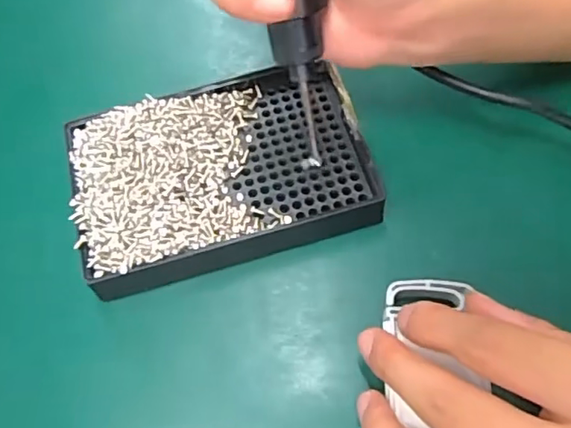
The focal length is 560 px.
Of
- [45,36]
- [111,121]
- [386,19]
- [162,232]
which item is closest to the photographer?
[386,19]

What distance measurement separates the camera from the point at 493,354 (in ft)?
0.570

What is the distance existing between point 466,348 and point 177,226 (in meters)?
0.133

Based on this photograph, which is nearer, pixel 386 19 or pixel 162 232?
pixel 386 19

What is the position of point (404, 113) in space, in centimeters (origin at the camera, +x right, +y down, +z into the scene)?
(6.1, -5.1, 28.9)

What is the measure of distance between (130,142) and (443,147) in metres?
0.154

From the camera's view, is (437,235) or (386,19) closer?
(386,19)

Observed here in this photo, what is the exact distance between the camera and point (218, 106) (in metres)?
0.285

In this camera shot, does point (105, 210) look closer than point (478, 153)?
Yes

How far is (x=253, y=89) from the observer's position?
0.951 ft

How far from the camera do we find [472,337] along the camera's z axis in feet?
0.591

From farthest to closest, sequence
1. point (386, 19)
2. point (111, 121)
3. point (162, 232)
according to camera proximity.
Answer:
point (111, 121), point (162, 232), point (386, 19)

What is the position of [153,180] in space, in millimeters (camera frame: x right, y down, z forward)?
(-60, -16, 259)

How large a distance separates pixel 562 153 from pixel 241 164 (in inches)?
6.24

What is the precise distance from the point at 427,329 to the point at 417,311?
1.1 cm

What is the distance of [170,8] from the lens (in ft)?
1.245

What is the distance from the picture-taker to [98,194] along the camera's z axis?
255 mm

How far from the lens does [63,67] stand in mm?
343

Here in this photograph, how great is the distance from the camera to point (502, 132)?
28.7 centimetres

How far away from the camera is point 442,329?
0.193 m

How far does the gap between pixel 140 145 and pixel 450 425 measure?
178 millimetres

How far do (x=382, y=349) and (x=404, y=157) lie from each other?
11.0cm

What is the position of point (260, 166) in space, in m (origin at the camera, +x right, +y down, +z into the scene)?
(-0.012, -0.023, 0.273)
